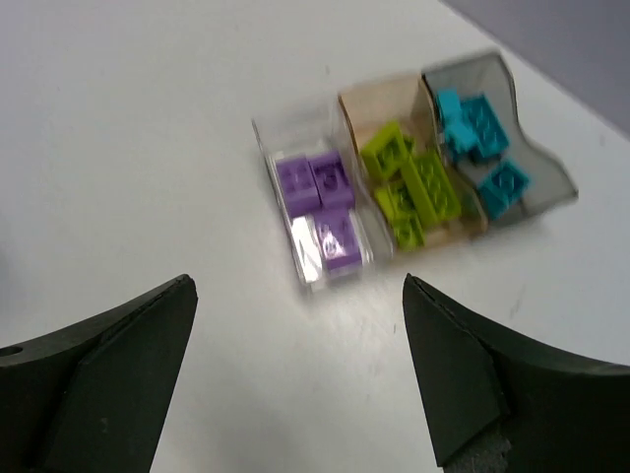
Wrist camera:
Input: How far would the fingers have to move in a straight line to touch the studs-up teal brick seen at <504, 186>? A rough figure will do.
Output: 11 inches
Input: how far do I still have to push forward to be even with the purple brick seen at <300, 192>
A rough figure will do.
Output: 7 inches
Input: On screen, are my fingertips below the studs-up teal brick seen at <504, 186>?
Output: yes
